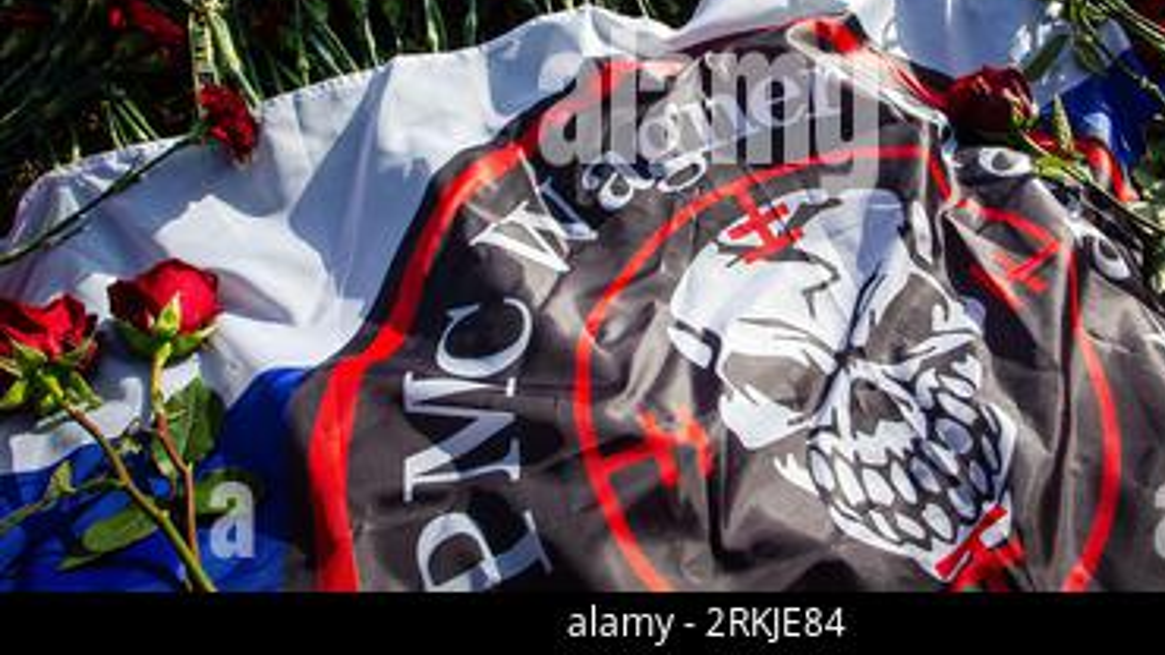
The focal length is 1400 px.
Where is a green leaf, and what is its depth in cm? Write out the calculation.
Position in the image: (111, 536)
Endpoints: (61, 565), (146, 518)
Apparent size = sqrt((146 - 61)^2 + (565 - 518)^2) = 97 px
Real size ≈ 4.5 cm
Distance from the camera = focal length * real size / apparent size = 1400 * 4.5 / 97 = 64.9 cm
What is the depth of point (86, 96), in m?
0.876
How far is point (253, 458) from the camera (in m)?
0.685
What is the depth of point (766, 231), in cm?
77.8
